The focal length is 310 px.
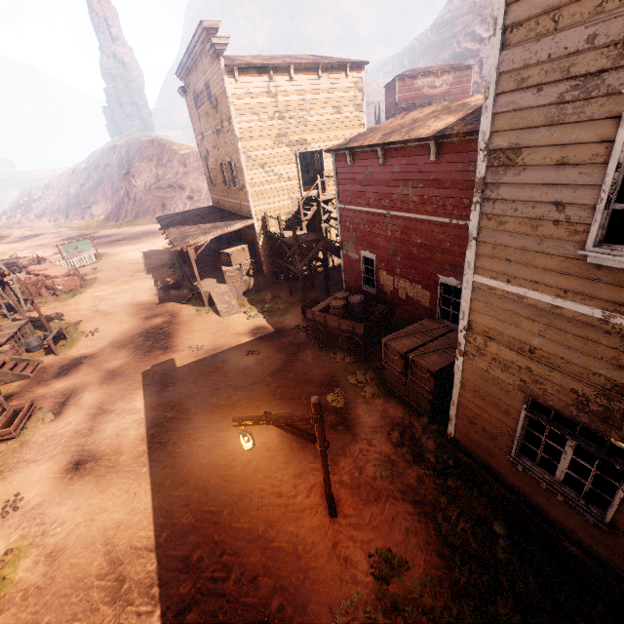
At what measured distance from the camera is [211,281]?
18906 millimetres

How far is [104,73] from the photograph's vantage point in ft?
241

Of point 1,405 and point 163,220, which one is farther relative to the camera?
point 163,220

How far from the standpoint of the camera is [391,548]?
20.5 ft

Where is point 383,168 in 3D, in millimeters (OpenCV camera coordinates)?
(2347, -4710, 10219)

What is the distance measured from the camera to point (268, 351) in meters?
13.1

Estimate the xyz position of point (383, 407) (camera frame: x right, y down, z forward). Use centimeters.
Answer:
(220, 292, 957)

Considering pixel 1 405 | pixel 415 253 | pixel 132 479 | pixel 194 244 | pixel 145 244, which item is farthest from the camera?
pixel 145 244

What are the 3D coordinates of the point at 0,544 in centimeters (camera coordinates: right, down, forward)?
(-730, 545, 732)

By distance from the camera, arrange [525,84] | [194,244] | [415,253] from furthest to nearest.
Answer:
[194,244], [415,253], [525,84]

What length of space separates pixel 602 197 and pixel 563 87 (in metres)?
1.29

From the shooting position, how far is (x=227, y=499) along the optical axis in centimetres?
759

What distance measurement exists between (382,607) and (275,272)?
52.0ft

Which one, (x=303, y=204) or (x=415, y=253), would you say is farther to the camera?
(x=303, y=204)

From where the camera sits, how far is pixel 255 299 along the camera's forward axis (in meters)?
17.7

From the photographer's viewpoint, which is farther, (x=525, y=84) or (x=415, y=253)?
(x=415, y=253)

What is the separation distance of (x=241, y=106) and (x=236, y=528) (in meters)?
17.1

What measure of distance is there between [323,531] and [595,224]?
282 inches

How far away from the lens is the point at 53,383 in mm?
12984

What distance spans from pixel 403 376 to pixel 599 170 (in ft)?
22.6

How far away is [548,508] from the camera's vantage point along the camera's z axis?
538 cm

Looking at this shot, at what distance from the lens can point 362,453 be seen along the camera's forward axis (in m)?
8.22

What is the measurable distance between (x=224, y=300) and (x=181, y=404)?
7.43 metres
